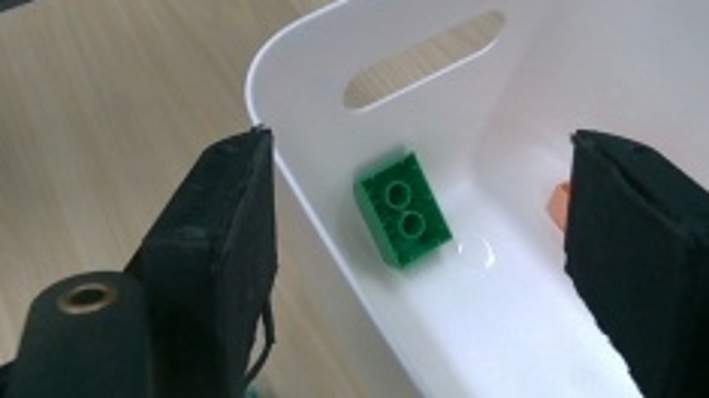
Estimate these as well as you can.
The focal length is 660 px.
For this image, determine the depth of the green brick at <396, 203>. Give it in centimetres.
The green brick at <396, 203> sits about 31.0 centimetres away.
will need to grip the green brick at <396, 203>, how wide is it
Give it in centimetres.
That'd be about 3.4 centimetres.
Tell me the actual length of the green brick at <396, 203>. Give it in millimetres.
I'd guess 50 millimetres.
